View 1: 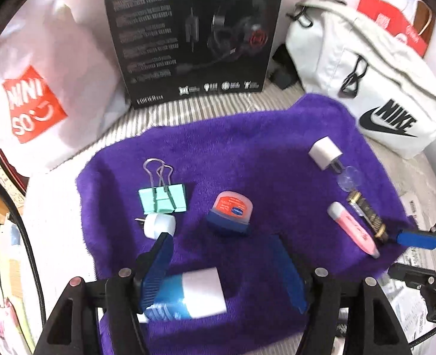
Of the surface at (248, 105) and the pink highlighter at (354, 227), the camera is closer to the pink highlighter at (354, 227).
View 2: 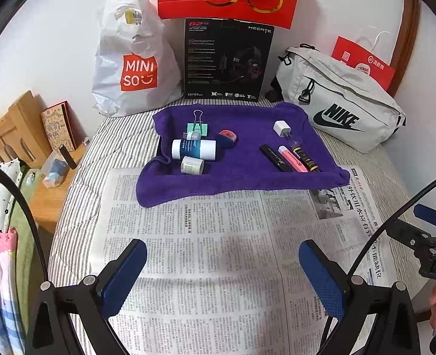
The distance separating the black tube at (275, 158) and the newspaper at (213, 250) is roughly 20.2 centimeters.
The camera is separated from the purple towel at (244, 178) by 27.4 centimeters.
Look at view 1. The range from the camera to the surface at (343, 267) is 13.8 centimeters.
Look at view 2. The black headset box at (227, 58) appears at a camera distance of 38.8 centimeters.
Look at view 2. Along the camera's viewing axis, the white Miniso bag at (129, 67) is 31.5 centimeters out.
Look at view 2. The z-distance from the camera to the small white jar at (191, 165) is 28.9 centimeters.
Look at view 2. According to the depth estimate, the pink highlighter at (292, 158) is 33.4 centimeters from the camera.
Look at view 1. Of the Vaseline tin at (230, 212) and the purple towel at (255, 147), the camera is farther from the purple towel.
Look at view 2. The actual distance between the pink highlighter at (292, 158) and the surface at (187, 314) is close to 31.6 centimeters.
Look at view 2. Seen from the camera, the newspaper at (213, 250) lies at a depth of 23.3 centimeters.
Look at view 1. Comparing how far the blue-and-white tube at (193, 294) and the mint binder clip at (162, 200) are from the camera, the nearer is the blue-and-white tube.
